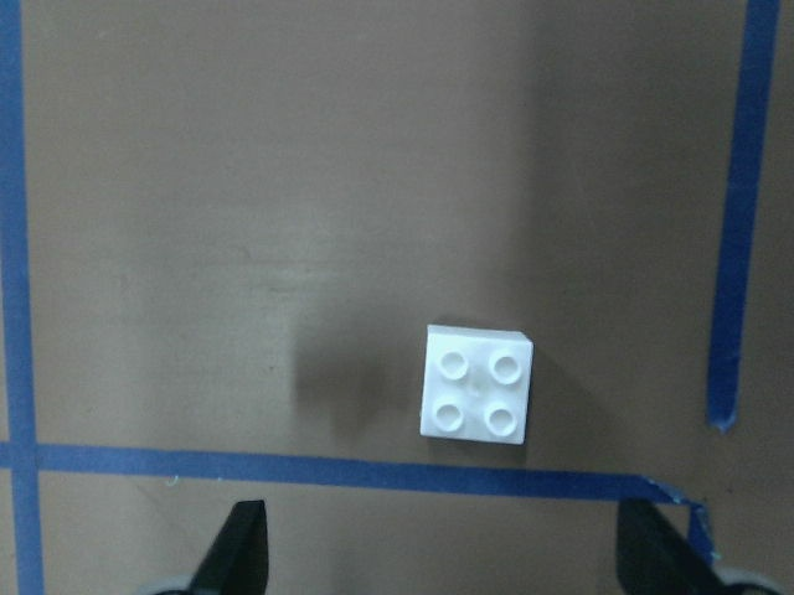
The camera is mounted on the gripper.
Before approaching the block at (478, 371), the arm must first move 0.012 m right and 0.033 m up.
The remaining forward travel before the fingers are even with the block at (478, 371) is 0.022 m.
